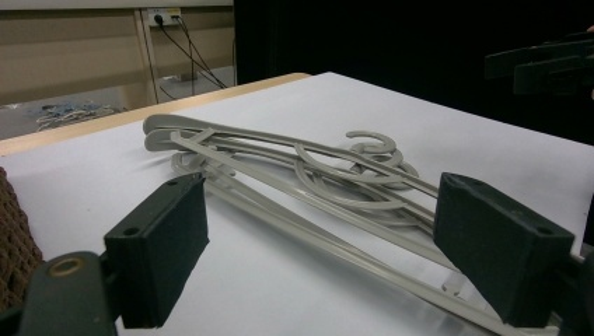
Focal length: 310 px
1. Judging from the image, how far is the surface at (464, 214) from the surface at (88, 114) in inches?
82.6
2. At what distance from the camera does the surface at (533, 284) appear in inches?
2.7
3. How far is the surface at (320, 52) from where the picture was taken in inches?
45.3
4. The surface at (413, 151) or the surface at (88, 114): which one is farther away from the camera?
surface at (88, 114)
5. What's the distance to the surface at (418, 248) from the camera position in inches?
9.3
6. Estimate how far from the lens the surface at (464, 214) is. (in inches)
3.5
7. I want to know how far the surface at (558, 186) is from the camera. (in inches)
14.1
8. Could you tell me how far apart the surface at (320, 52) and the surface at (413, 151) really are in inches?
33.6
